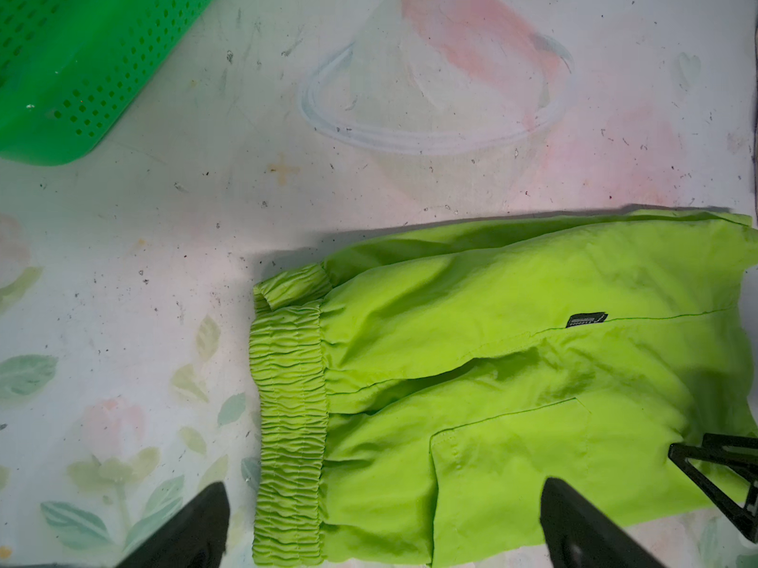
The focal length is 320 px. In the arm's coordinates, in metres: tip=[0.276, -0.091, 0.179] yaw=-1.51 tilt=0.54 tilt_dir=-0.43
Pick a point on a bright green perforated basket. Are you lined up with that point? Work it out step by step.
Bright green perforated basket: pixel (40, 99)
Where the gripper would land: (327, 384)
Gap right in the image ~ -0.146 m
Gap up in the image ~ 0.150 m
Image right, in the arm's axes = (cos(yaw), sin(yaw)) = (cos(-1.51), sin(-1.51)) = (0.061, -0.998)
Image up, in the arm's axes = (-sin(yaw), cos(yaw)) = (0.998, 0.061)
Move = gap right * image right + gap up * image up = -0.146 * (0.061, -0.998) + 0.150 * (0.998, 0.061) = (0.141, 0.155) m
Goal = tip + move = (0.276, -0.091) + (0.141, 0.155) = (0.417, 0.064) m
Distance to move = sqrt(0.141**2 + 0.155**2) = 0.210 m
Lined up (within 0.02 m)? 0.210 >= 0.02, so no
